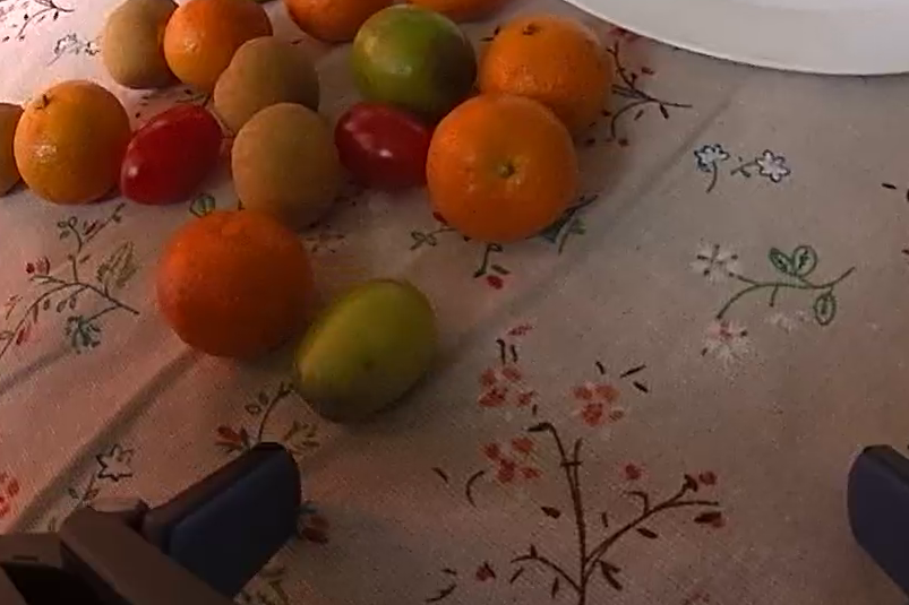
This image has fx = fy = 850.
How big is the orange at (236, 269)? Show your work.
Real size ≈ 3.1 cm
Edge pixels: (236, 209), (236, 359)
Apparent size = 359 - 209 = 150 px
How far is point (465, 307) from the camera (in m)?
0.180
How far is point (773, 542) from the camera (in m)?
0.148
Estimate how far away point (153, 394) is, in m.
0.166
